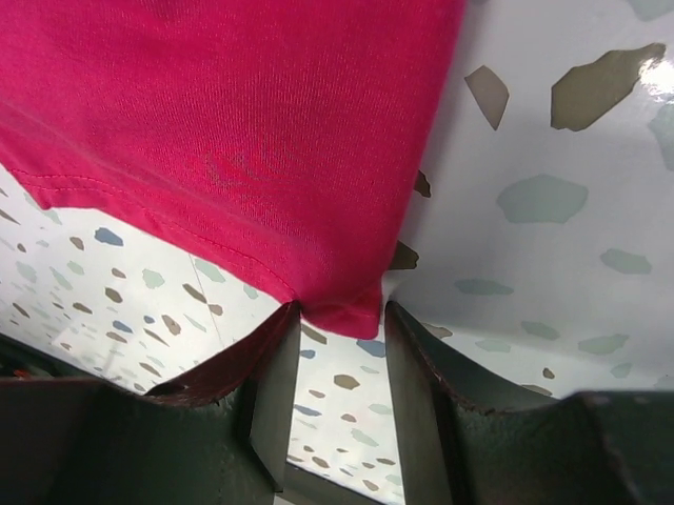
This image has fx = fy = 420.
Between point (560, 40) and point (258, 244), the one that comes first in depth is point (560, 40).
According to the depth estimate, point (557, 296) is 11.6 centimetres from the camera.
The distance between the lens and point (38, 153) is 14.5 centimetres.
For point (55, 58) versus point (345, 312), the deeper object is point (345, 312).
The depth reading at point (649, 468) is 2.9 centimetres.
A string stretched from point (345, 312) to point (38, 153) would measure 12.3 centimetres.
